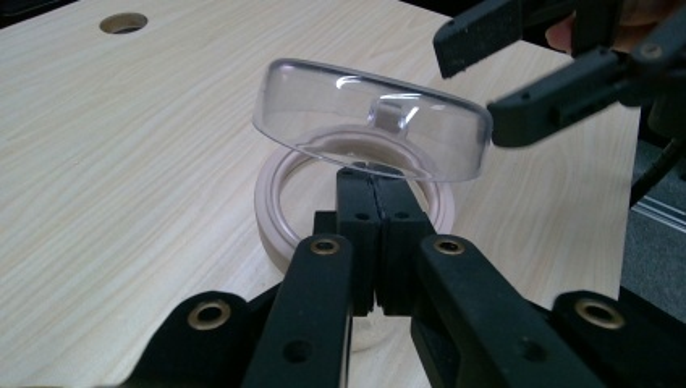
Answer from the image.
What's the camera depth reading for the point at <136, 99>, in cm? Number only.
Answer: 31.1
Give me the range from the camera to the point at <235, 138>. (in cm) Number only.
Answer: 28.8
distance from camera to the point at <175, 133>, in cm? Number only.
Answer: 28.7
Work out how far the point at <21, 322> is from the point at <224, 183>. (in cm) Number only.
Answer: 13.6
Please identify which of the point at <16, 223> and the point at <154, 316> is nearest the camera.
Answer: point at <154, 316>
Depth of the point at <21, 322> from the viewer, in cm? Number only.
Answer: 19.0
How much is the distance from the point at <154, 316> to the point at <235, 138>, in cm? Number only.
Answer: 14.8
Where along the depth axis is the point at <224, 183>, counting from the camera, in cm? Number only.
Answer: 25.8
